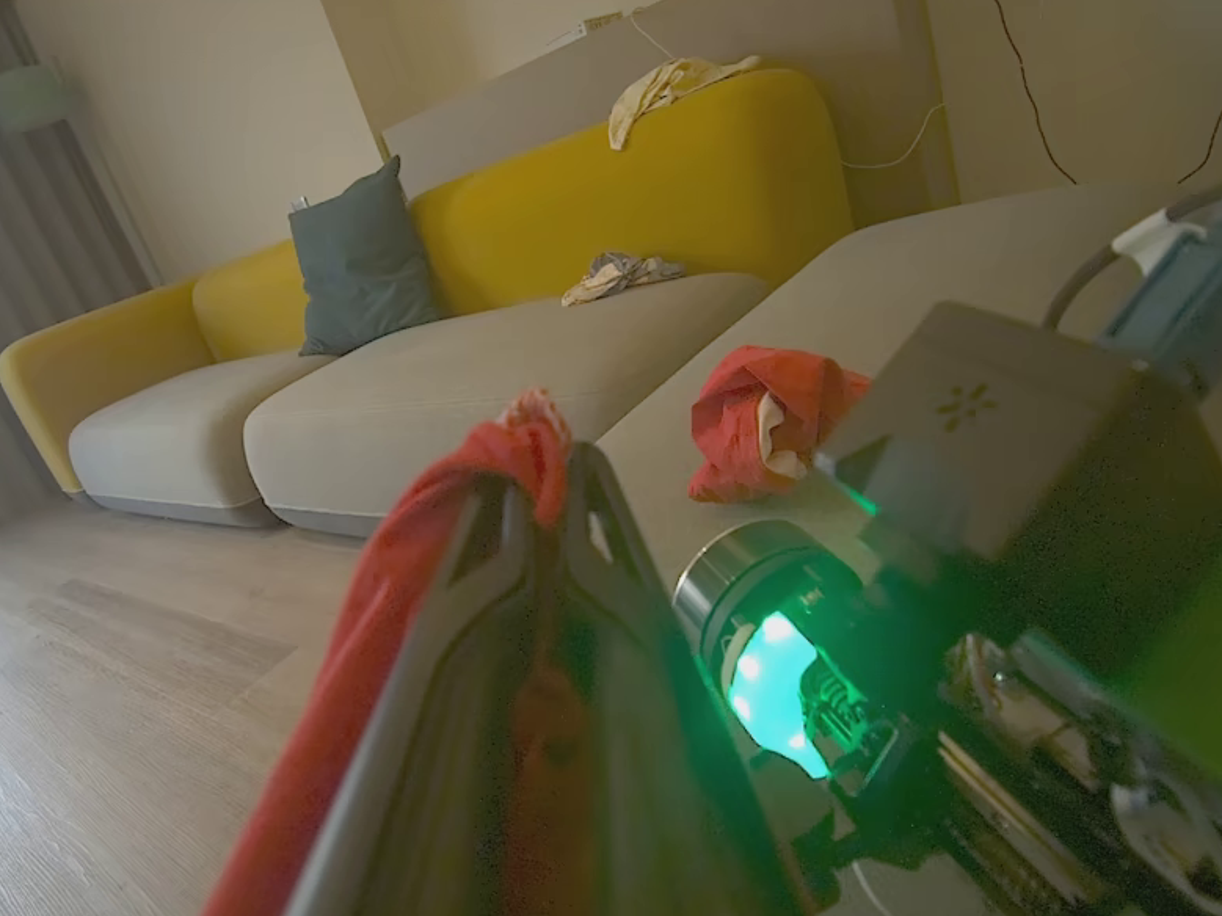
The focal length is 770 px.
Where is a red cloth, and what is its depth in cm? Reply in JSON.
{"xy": [780, 374], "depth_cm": 54.5}
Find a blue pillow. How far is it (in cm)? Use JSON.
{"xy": [367, 283], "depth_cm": 191.2}
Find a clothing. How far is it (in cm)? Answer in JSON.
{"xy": [681, 76], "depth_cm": 151.3}
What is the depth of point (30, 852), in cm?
104.6
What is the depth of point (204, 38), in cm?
262.9
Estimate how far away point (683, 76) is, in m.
1.507
